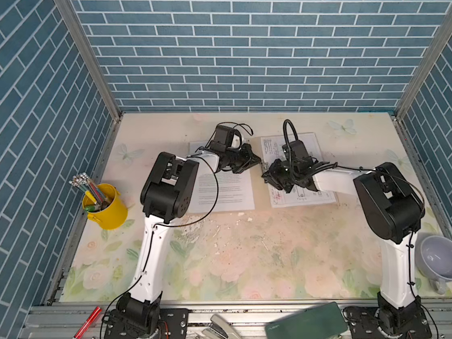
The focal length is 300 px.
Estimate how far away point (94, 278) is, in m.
0.82
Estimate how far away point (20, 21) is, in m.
0.75
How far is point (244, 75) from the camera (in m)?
1.14
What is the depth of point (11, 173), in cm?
71.0
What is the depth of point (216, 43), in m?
1.04
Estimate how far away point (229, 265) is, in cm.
85.0
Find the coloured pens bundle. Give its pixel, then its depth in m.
(81, 181), 0.827 m
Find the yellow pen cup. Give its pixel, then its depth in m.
(110, 211), 0.842 m
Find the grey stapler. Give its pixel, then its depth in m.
(219, 332), 0.722 m
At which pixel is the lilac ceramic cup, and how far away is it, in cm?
(438, 260), 85.7 cm
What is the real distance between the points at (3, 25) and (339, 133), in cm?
107.9
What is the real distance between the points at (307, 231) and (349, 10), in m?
0.71
